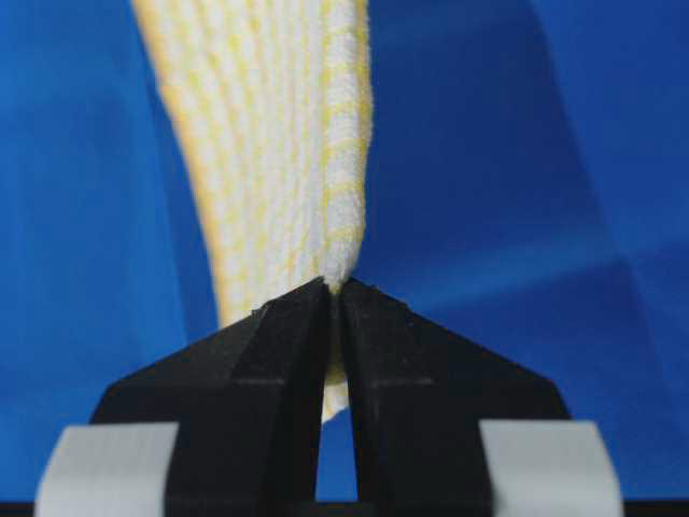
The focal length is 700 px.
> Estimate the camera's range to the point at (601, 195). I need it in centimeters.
Depth: 29.9 cm.
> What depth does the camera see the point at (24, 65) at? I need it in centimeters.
33.8 cm from the camera.
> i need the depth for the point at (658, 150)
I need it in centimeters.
30.0 cm from the camera.
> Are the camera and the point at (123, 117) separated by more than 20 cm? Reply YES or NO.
YES
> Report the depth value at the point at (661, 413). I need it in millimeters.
That's 279 mm.
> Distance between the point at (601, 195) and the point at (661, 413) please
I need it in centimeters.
approx 9.3 cm
